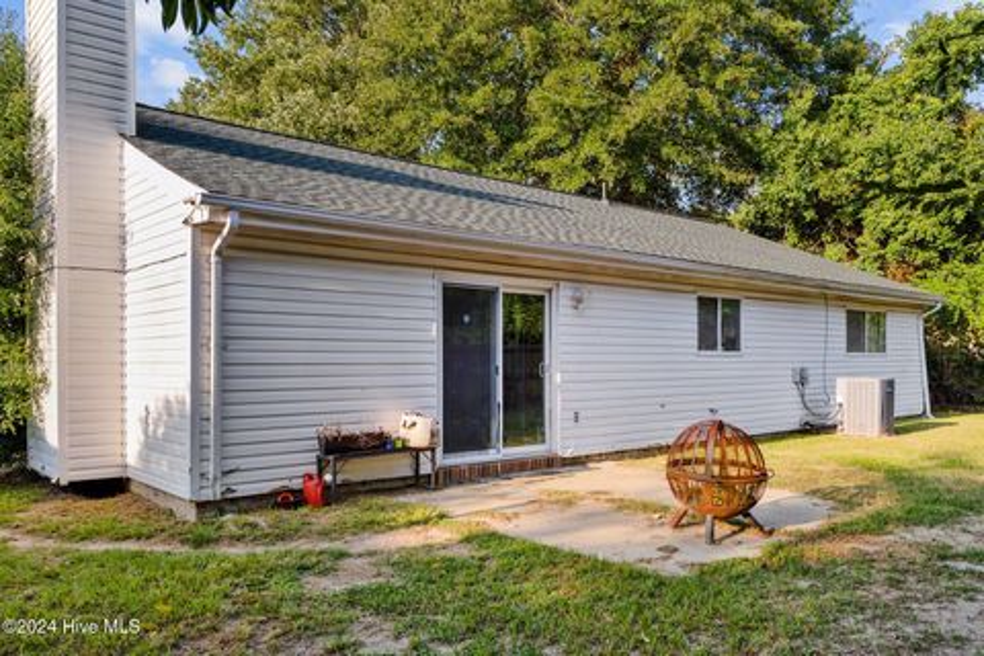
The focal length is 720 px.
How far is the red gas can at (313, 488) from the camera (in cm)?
612.1
